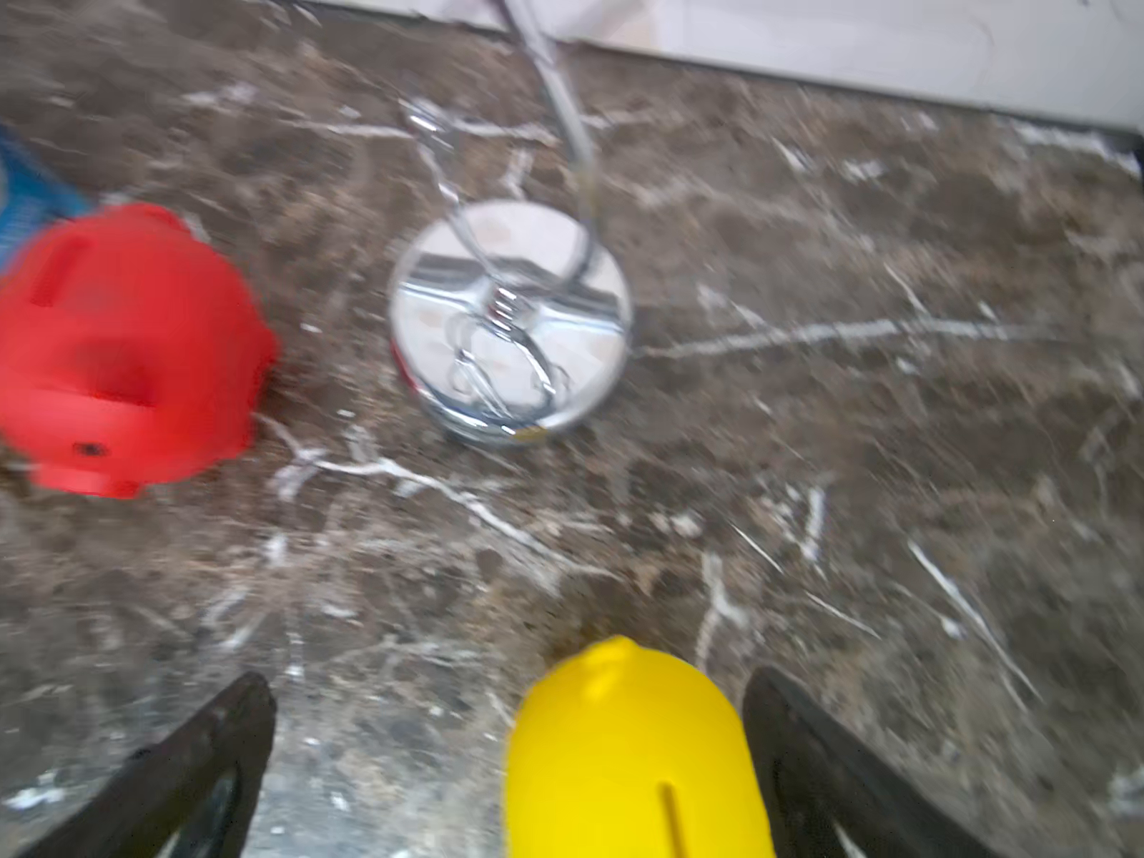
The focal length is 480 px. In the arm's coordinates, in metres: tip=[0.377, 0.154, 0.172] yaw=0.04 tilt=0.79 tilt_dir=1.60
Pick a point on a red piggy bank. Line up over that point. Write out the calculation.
Red piggy bank: pixel (117, 347)
Where the gripper would land: (508, 640)
Gap right in the picture ≈ -0.149 m
Gap up in the picture ≈ 0.102 m
Picture right, in the arm's axes = (cos(yaw), sin(yaw)) = (cos(0.04), sin(0.04)) = (0.999, 0.040)
Picture up, in the arm's axes = (-sin(yaw), cos(yaw)) = (-0.040, 0.999)
Move = gap right × picture right + gap up × picture up = -0.149 × (0.999, 0.040) + 0.102 × (-0.040, 0.999) = (-0.153, 0.096) m
Target = tip + move = (0.377, 0.154) + (-0.153, 0.096) = (0.224, 0.250) m
Length of the move = √((-0.153)² + 0.096²) = 0.181 m
Lined up to begin with (within 0.02 m)? 0.181 ≥ 0.02, so no
